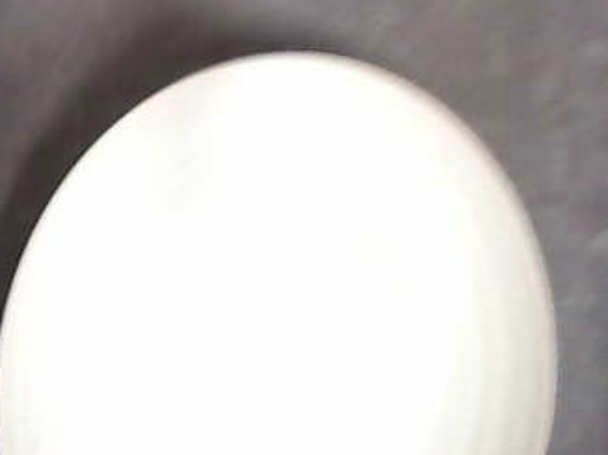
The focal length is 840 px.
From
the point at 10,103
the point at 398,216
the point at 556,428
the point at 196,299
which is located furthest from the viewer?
the point at 556,428

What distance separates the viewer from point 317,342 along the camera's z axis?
29.2 cm

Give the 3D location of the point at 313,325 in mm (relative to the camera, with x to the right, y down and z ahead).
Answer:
(3, 34, 291)

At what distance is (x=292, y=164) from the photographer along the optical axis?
0.287 metres

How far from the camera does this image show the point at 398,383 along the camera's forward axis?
0.311m

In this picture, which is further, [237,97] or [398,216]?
[398,216]

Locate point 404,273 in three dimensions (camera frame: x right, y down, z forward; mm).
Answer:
(37, 17, 313)

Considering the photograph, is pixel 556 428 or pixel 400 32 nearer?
pixel 400 32

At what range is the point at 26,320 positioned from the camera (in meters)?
0.219

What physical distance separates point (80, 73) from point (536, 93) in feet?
0.619

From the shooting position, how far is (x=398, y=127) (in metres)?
0.294

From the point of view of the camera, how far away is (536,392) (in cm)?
31.9

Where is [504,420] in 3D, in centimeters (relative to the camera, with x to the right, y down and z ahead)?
(7.6, 7.4, 32.1)

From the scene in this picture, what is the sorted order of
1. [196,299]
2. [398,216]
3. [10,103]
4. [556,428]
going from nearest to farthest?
[10,103] → [196,299] → [398,216] → [556,428]

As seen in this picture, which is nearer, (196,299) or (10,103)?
(10,103)

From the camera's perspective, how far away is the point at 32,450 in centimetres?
22.1

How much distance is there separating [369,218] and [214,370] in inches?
3.13

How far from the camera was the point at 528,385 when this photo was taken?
32.1 cm

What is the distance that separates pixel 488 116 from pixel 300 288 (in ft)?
0.360

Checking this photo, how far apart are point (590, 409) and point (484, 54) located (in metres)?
0.154

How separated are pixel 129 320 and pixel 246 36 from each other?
0.103 metres

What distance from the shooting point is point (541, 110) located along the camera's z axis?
0.354 meters

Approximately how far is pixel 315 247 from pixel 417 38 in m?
0.091
